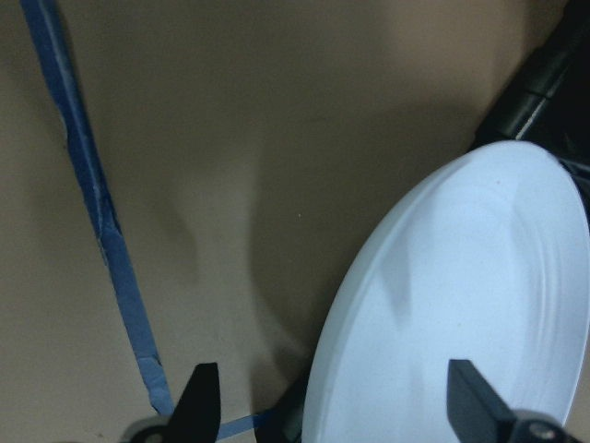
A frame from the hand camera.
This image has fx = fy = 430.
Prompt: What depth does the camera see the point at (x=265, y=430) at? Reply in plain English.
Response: Measured from the camera, the point at (x=265, y=430) is 8.9 inches away.

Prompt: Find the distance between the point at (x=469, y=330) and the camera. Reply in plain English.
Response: In this image, the depth of the point at (x=469, y=330) is roughly 8.7 inches.

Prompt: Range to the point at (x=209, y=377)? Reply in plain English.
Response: The z-distance from the camera to the point at (x=209, y=377) is 5.4 inches.

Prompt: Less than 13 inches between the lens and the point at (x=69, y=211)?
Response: Yep

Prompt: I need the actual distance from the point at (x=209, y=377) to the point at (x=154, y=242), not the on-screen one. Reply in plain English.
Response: The actual distance between the point at (x=209, y=377) and the point at (x=154, y=242) is close to 2.6 inches.

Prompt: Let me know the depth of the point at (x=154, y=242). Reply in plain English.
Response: Along the camera's viewing axis, the point at (x=154, y=242) is 7.1 inches out.

